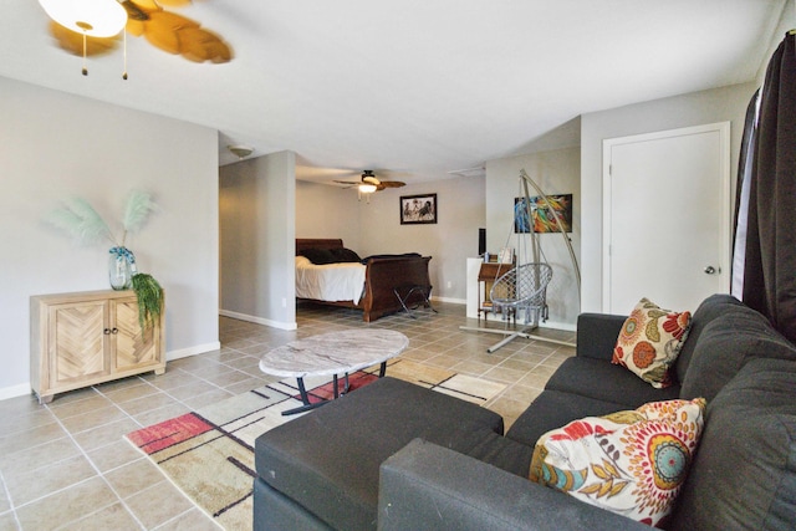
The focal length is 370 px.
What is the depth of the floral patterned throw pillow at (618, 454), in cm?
71.8
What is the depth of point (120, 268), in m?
3.14
